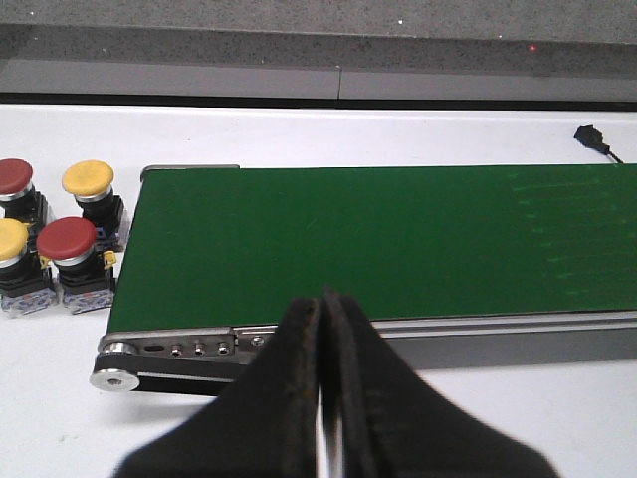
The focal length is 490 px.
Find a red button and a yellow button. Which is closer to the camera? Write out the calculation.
Red button: at (67, 238), depth: about 34.1 cm
Yellow button: at (87, 178), depth: about 38.2 cm
Comparison: 34.1 < 38.2
Closer: red button
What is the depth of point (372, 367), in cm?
8.3
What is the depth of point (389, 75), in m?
0.562
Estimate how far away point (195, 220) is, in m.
0.367
